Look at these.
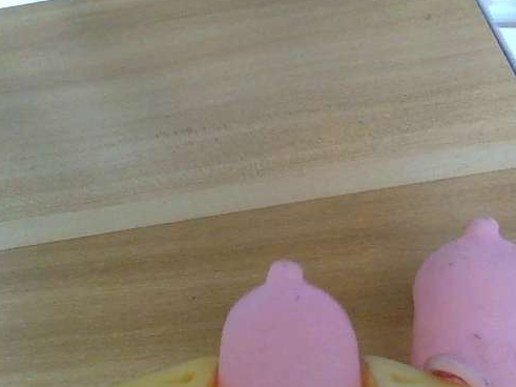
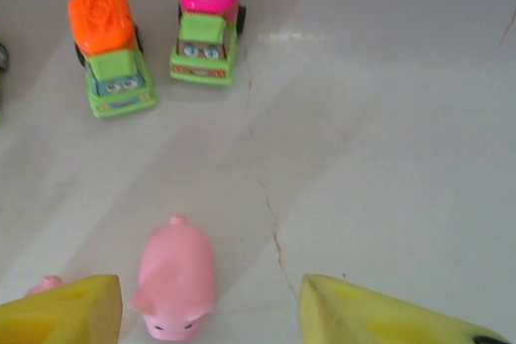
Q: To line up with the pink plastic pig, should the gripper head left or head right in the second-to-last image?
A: right
